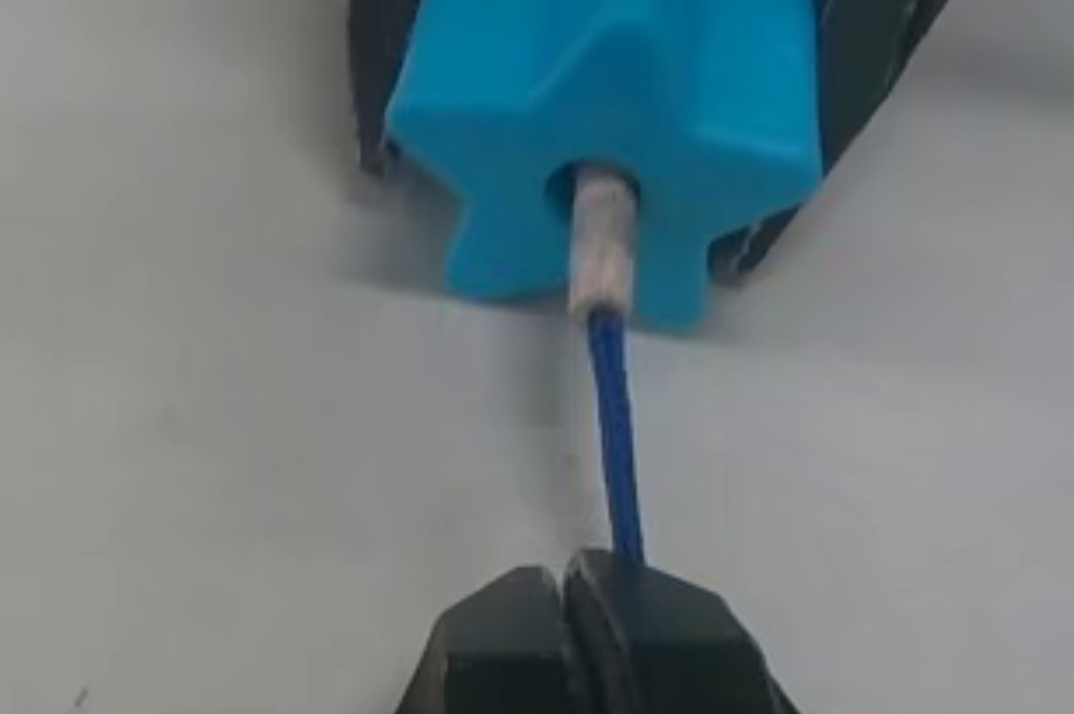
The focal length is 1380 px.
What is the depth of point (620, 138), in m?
0.103
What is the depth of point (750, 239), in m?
0.117
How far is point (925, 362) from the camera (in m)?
0.125
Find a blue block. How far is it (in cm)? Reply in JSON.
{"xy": [603, 26], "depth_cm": 9.8}
